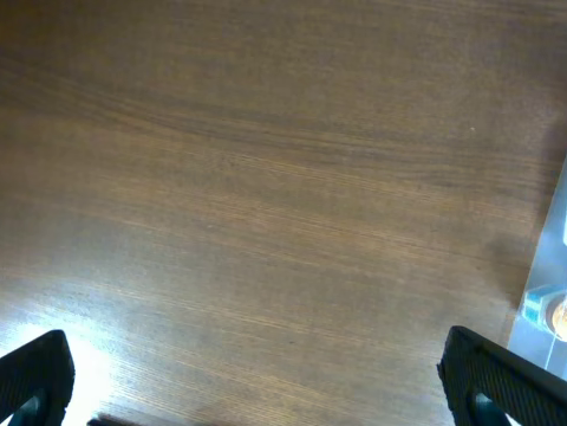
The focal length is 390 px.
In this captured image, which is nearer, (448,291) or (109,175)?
(448,291)

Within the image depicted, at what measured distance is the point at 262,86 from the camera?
1.308 ft

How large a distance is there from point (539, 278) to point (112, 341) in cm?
43.4

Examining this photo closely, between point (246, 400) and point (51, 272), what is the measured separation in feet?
0.842

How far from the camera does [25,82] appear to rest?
0.421 meters

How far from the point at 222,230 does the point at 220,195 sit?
0.118 ft

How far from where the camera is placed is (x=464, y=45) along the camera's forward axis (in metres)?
0.384

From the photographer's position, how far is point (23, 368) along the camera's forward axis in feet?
0.239

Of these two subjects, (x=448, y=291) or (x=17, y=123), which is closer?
(x=448, y=291)

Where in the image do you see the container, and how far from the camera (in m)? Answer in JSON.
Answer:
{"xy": [553, 256], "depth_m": 0.361}

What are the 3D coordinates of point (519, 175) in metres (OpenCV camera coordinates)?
(0.224, -0.036, 0.377)

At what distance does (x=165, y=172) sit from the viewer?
0.405 metres

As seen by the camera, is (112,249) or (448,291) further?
(112,249)

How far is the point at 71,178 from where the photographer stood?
1.358ft

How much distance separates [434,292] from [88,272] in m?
0.364

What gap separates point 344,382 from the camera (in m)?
0.387

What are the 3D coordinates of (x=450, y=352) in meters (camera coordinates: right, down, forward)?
(0.040, 0.034, 0.094)

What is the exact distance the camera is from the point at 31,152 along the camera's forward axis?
419mm
